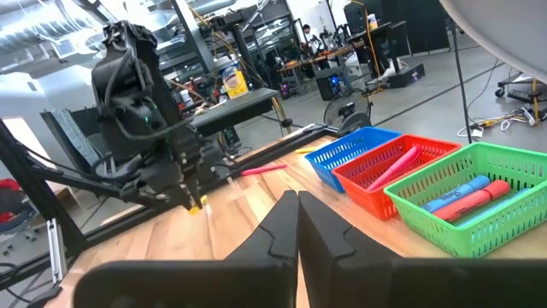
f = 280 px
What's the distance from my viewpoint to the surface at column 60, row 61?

4.63m.

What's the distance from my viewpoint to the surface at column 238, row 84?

1.44m.

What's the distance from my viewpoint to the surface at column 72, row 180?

0.67m.

